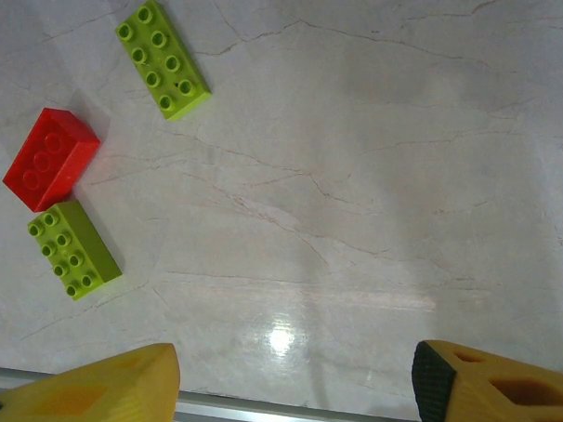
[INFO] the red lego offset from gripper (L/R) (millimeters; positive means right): -148
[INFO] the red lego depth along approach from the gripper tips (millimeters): 159
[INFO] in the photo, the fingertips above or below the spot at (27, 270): below
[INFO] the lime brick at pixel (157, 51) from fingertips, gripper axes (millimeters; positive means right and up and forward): -81, 69, 171
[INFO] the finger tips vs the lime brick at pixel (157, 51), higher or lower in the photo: lower
